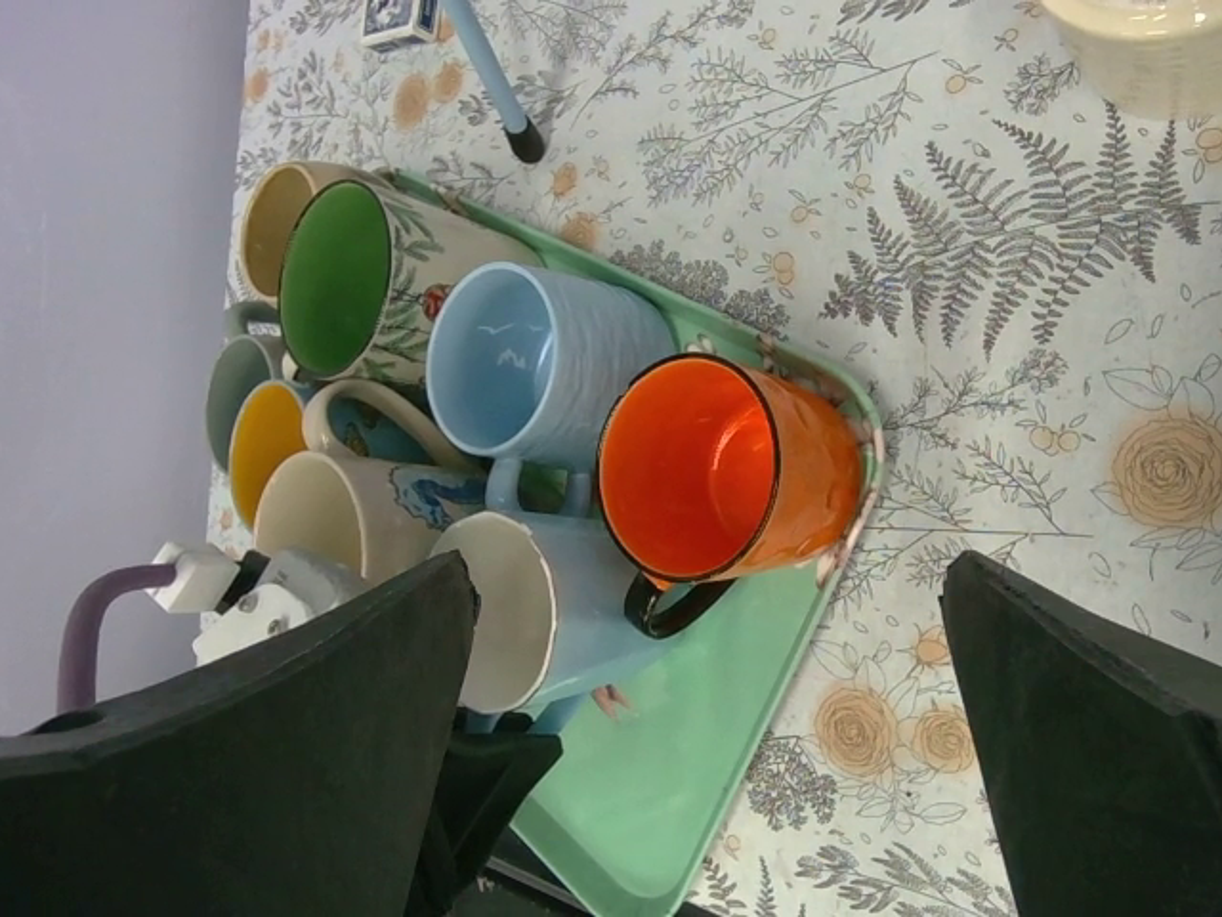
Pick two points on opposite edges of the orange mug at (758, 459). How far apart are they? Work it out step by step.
Real span ≈ 11.7 cm
Edges: (594, 481), (861, 447)
Apparent span = sqrt((861 - 594)^2 + (481 - 447)^2) = 269 px
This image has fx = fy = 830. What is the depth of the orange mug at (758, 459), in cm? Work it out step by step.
Depth = focal length * real span / apparent span = 830 * 11.7 / 269 = 36.1 cm
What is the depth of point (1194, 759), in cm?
7.1
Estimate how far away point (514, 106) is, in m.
0.461
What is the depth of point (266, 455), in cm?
45.3
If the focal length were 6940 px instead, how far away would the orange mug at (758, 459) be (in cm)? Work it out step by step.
Depth = focal length * real span / apparent span = 6940 * 11.7 / 269 = 301.9 cm
